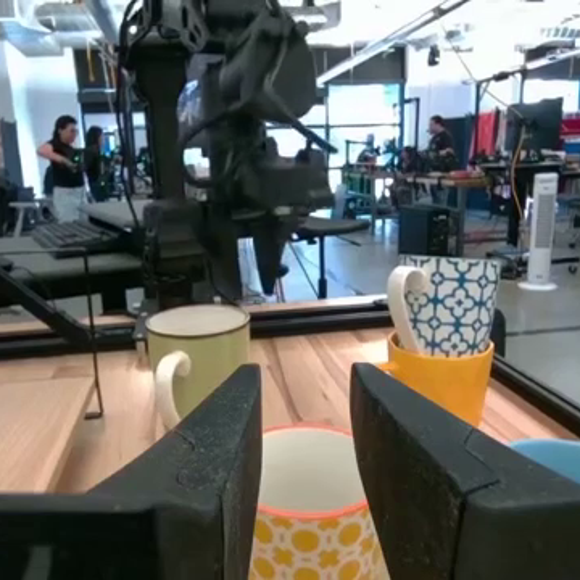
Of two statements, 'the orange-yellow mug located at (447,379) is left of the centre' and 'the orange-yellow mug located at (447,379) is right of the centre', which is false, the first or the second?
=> The first
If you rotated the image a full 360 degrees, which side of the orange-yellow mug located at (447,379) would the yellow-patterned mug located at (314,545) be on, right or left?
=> Left
